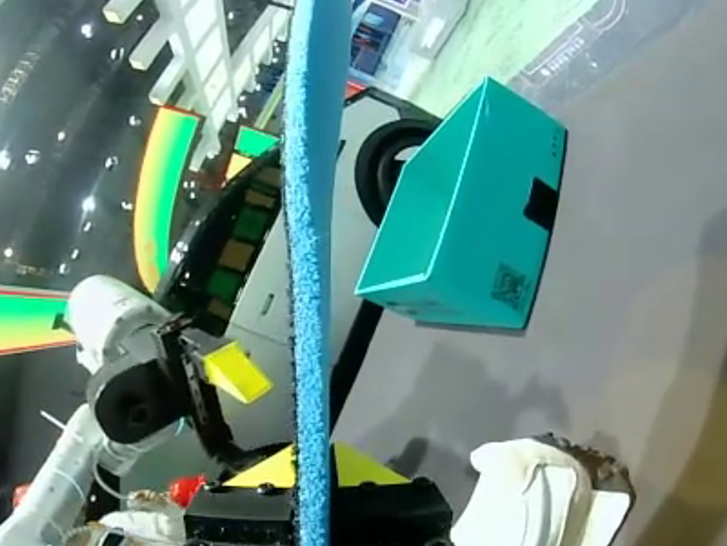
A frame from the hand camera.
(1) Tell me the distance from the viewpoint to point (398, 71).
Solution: 596.5 cm
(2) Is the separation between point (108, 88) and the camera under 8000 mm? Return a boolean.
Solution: true
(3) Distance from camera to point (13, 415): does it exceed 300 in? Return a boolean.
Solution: false
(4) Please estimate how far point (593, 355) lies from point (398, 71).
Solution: 667.9 cm
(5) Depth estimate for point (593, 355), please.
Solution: 29.9 cm
